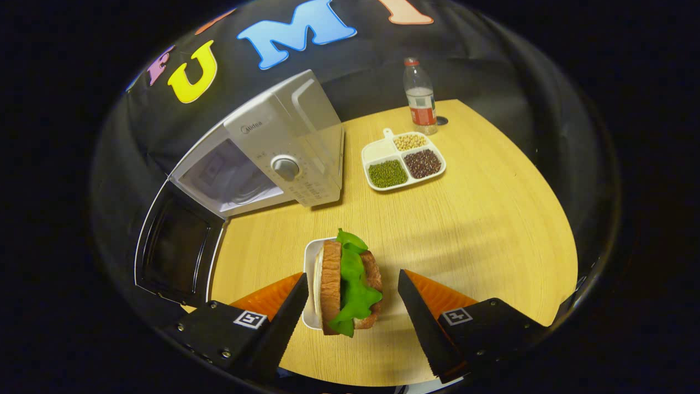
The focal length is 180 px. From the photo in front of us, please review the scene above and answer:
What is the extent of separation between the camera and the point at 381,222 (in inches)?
10.93

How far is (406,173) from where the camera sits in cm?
30.5

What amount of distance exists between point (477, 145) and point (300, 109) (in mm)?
357

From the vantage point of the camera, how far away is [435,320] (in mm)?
63

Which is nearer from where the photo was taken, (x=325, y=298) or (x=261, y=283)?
(x=325, y=298)

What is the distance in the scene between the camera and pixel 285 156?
229 millimetres

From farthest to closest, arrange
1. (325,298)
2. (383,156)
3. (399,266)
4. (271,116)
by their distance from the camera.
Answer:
(383,156)
(399,266)
(271,116)
(325,298)

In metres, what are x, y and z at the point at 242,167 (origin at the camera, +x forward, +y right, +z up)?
(0.459, -0.329, 0.105)

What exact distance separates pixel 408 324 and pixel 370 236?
0.546 feet

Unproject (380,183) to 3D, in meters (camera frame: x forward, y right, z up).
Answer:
(0.316, 0.056, 0.028)

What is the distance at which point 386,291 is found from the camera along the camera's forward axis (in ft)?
0.682

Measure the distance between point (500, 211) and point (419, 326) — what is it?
24.3 centimetres

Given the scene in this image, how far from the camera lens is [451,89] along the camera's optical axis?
42.0 cm

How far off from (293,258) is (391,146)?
0.329 metres

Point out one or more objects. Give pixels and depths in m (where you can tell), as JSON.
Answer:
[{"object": "upright bottle", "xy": [420, 97], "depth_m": 0.279}, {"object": "small white plate", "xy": [309, 257], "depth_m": 0.244}, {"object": "sandwich", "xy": [349, 285]}, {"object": "microwave", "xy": [272, 158], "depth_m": 0.231}, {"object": "divided white tray", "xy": [377, 152], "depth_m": 0.370}]

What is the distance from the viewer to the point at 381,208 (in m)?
0.295

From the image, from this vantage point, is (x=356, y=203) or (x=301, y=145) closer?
(x=301, y=145)

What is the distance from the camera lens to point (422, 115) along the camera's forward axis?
0.312 metres
